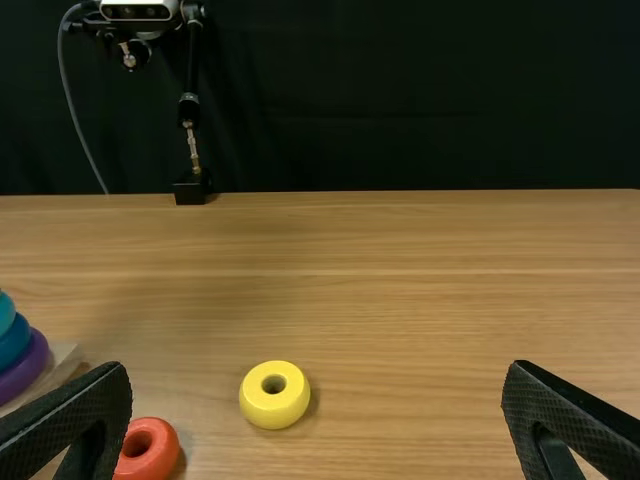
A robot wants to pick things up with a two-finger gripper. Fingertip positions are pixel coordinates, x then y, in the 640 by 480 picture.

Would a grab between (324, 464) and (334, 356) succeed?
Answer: No

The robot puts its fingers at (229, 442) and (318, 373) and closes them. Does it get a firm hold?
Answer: Yes

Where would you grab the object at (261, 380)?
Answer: [[226, 410], [325, 393]]

